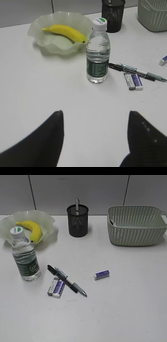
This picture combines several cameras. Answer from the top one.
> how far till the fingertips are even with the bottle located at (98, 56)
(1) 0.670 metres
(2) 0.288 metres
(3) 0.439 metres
(2) 0.288 metres
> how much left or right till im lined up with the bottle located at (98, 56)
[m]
Right by 0.011 metres
